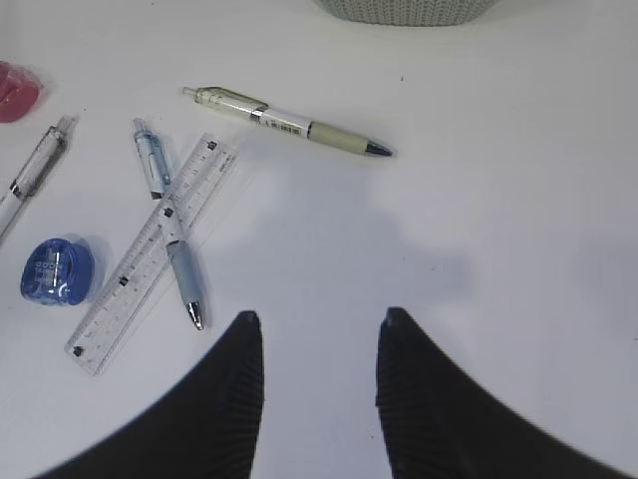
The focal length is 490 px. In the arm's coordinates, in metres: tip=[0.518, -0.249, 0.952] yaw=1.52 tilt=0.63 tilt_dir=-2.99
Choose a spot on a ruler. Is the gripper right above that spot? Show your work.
Ruler: pixel (94, 341)
Where the gripper would land: (353, 317)
Offset right in the picture ≈ -0.158 m
Offset up in the picture ≈ -0.012 m
Picture right, in the arm's axes = (cos(yaw), sin(yaw)) = (cos(1.52), sin(1.52)) = (0.051, 0.999)
Picture up, in the arm's axes = (-sin(yaw), cos(yaw)) = (-0.999, 0.051)
Move = offset right · picture right + offset up · picture up = -0.158 · (0.051, 0.999) + (-0.012) · (-0.999, 0.051) = (0.004, -0.158) m
Target = tip + move = (0.518, -0.249) + (0.004, -0.158) = (0.522, -0.407) m
Length of the move = √(0.004² + (-0.158)²) = 0.158 m
Lined up (within 0.02 m)? 0.158 ≥ 0.02, so no
